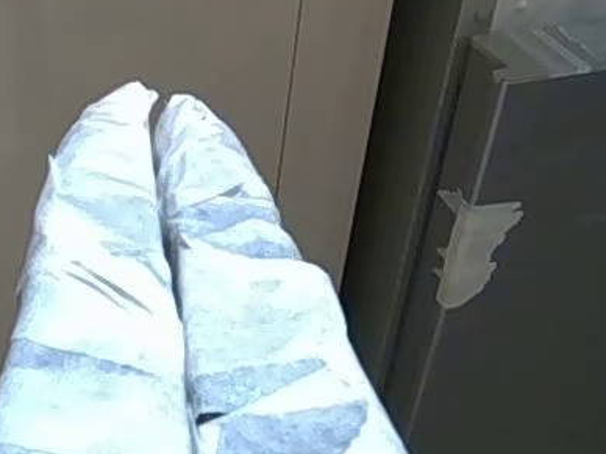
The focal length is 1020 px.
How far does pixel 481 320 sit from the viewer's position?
83.9 cm

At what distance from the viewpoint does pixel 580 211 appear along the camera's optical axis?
0.794 meters

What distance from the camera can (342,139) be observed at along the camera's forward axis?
79.6 cm

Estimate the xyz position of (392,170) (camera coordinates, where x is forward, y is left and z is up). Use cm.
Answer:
(82.6, -6.3, 4.3)

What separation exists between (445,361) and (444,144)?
0.615 ft

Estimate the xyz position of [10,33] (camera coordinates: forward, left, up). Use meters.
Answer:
(0.625, 0.186, 0.123)

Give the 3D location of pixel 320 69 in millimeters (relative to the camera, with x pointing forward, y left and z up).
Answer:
(744, -8, 111)

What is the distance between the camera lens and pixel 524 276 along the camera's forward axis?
2.693 feet

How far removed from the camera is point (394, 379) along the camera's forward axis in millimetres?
897

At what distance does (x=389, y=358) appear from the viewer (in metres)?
0.897

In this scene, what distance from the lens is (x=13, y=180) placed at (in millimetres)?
699

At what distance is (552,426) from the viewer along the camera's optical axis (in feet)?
3.217

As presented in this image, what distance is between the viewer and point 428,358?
33.56 inches
